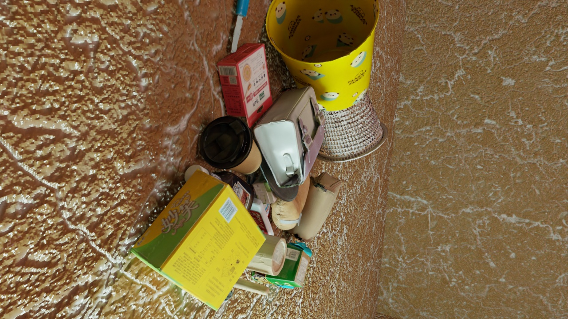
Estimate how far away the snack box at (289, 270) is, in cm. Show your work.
Endpoints: (251, 272), (306, 272)
Actual span ≈ 13.6 cm
Span in the image = 306 - 251 = 55 px
Focal length ≈ 410 px
Depth = focal length · actual span / span in the image = 410 · 13.6 / 55 = 101.4 cm
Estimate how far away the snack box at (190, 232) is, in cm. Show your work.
Endpoints: (228, 184), (164, 277)
Actual span ≈ 18.5 cm
Span in the image = √((228 - 164)² + (277 - 184)²) = 113 px
Depth = focal length · actual span / span in the image = 410 · 18.5 / 113 = 67.1 cm
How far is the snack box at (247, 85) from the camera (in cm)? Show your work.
Endpoints: (239, 47), (251, 126)
Actual span ≈ 15.3 cm
Span in the image = √((251 - 239)² + (126 - 47)²) = 80 px
Depth = focal length · actual span / span in the image = 410 · 15.3 / 80 = 78.4 cm
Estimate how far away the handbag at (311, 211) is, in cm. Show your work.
Endpoints: (328, 174), (302, 239)
Actual span ≈ 19.9 cm
Span in the image = √((328 - 302)² + (239 - 174)²) = 70 px
Depth = focal length · actual span / span in the image = 410 · 19.9 / 70 = 116.6 cm
